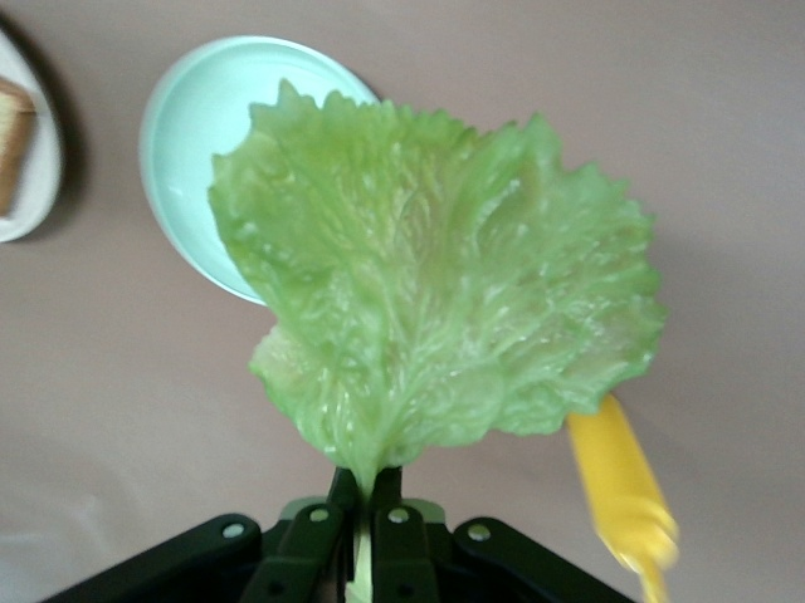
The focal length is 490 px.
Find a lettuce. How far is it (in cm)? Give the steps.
Pixel: (457, 283)
Endpoints: (265, 302), (640, 210)
Span in pixels = √((640 − 265)² + (302 − 210)²) = 386 px
Physical span ≈ 9.9 cm
Distance from the camera = focal length × physical span ÷ span in pixels = 490 × 9.9 ÷ 386 = 12.6 cm
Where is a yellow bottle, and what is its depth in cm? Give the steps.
Pixel: (633, 520)
Endpoints: (592, 518), (658, 488)
Span in pixels = √((658 − 592)² + (518 − 488)²) = 72 px
Physical span ≈ 5.0 cm
Distance from the camera = focal length × physical span ÷ span in pixels = 490 × 5.0 ÷ 72 = 34.0 cm
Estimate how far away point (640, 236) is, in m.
0.122
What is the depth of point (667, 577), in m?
0.514
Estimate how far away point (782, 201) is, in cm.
34.2
